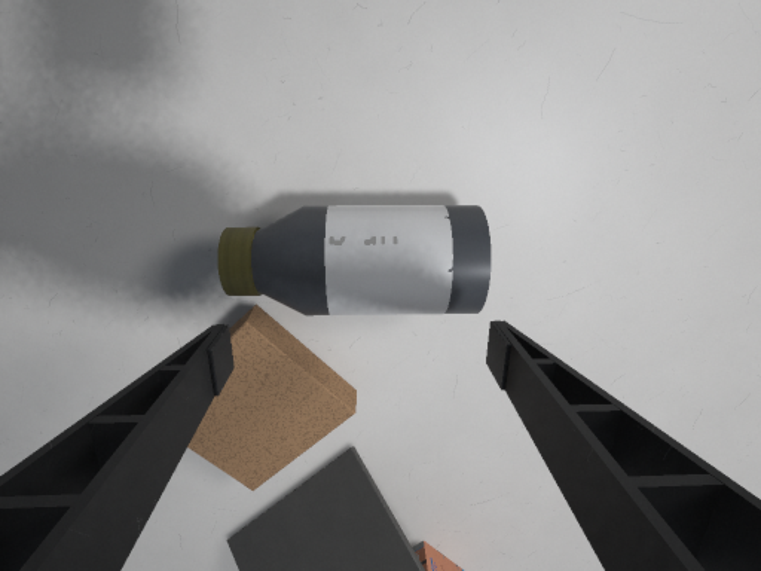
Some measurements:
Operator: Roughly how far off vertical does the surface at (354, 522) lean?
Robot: 50°
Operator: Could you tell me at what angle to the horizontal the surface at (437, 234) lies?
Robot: 45°
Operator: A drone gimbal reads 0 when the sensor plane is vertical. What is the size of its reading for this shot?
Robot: 67°
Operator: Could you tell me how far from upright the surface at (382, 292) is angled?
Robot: 78°
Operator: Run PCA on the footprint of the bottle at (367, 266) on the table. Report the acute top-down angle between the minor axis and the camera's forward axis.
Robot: 0°
